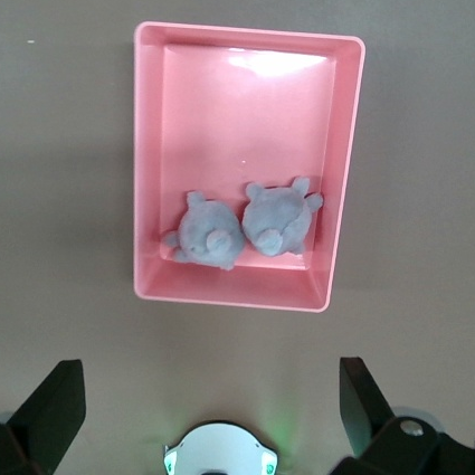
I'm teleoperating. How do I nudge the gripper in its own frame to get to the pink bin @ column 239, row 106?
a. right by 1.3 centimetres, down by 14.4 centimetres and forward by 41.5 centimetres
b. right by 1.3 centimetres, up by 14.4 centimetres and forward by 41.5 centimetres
b
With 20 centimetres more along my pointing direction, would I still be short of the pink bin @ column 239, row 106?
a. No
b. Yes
b
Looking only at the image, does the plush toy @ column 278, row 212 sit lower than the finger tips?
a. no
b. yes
a
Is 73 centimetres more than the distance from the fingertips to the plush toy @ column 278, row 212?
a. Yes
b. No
a
